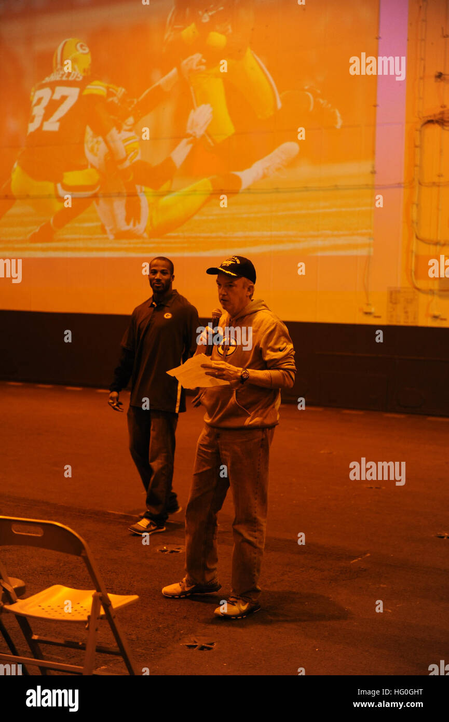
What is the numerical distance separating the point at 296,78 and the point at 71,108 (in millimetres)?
4249

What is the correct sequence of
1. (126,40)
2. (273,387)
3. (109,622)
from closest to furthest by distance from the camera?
(109,622)
(273,387)
(126,40)

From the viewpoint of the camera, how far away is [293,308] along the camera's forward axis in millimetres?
12773

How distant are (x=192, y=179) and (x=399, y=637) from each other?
10.3m

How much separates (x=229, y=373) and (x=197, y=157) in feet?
32.0

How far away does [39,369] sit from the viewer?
15.2 meters

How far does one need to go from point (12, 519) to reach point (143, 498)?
13.4 feet

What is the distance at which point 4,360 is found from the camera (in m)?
15.6

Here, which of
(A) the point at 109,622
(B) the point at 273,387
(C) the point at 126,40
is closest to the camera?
(A) the point at 109,622

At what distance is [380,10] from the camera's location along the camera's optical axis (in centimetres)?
1188

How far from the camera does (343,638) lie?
4.25m

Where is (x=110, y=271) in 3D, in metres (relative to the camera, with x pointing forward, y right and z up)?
(14.36, -1.93, 1.50)

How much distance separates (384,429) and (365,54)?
5388 millimetres

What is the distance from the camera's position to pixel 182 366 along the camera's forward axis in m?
4.43

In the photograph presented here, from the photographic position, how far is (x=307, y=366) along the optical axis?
1263 cm

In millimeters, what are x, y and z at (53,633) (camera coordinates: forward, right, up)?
(4332, -873, -1388)

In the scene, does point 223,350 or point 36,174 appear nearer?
point 223,350

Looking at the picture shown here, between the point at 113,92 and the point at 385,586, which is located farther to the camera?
the point at 113,92

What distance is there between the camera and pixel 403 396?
39.2 ft

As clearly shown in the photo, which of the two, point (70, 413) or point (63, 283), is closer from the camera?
point (70, 413)

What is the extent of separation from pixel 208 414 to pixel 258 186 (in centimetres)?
885

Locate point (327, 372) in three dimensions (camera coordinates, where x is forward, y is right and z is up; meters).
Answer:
(12.48, 1.52, -0.16)

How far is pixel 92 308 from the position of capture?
14.7 meters
